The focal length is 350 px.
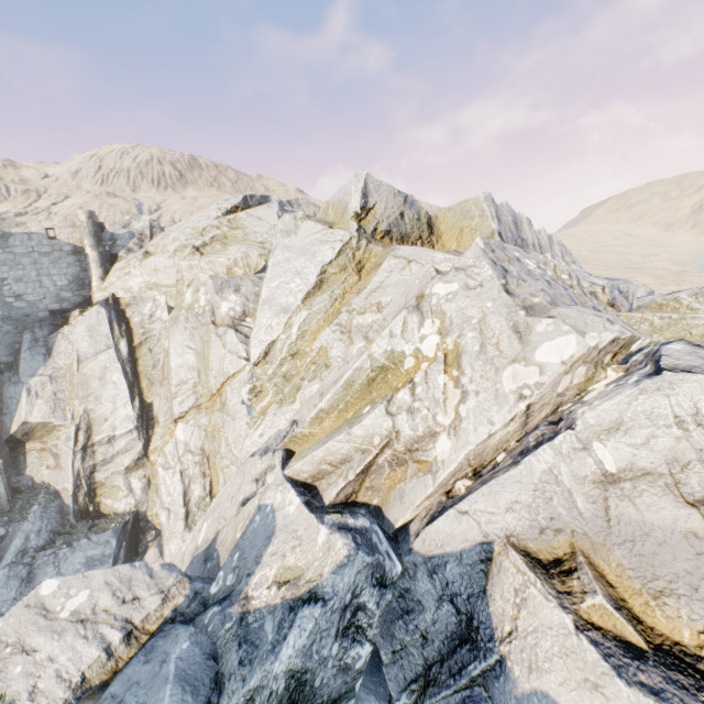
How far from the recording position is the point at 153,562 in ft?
54.2

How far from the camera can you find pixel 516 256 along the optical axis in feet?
36.4

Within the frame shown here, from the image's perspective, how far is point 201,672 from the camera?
567 cm

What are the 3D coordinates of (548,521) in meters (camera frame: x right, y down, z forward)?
(3.01, 2.61, 5.40)

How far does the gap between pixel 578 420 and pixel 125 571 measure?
10103 mm

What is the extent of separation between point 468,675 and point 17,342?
96.9 ft

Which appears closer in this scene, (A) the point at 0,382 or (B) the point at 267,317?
(B) the point at 267,317

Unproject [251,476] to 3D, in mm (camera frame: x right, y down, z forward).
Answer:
(-2942, 3649, 10289)

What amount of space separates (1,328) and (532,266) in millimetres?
30010

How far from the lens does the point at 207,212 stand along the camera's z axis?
25922 mm

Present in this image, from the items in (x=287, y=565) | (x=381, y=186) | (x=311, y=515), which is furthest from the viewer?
(x=381, y=186)

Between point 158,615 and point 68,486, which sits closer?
point 158,615

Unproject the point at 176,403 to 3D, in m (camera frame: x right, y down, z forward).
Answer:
(-8.82, 2.57, 17.70)

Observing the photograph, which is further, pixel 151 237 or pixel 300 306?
pixel 151 237

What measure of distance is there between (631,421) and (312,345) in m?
11.2

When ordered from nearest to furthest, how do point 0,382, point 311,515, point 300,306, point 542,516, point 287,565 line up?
point 542,516 → point 287,565 → point 311,515 → point 300,306 → point 0,382

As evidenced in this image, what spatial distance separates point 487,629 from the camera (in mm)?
5090

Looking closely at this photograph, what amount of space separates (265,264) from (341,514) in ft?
54.8

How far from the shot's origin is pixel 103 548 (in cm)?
1748

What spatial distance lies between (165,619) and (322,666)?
4.13 meters

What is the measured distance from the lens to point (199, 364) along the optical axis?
58.5ft

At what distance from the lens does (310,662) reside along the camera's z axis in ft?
16.6

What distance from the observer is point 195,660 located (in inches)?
231
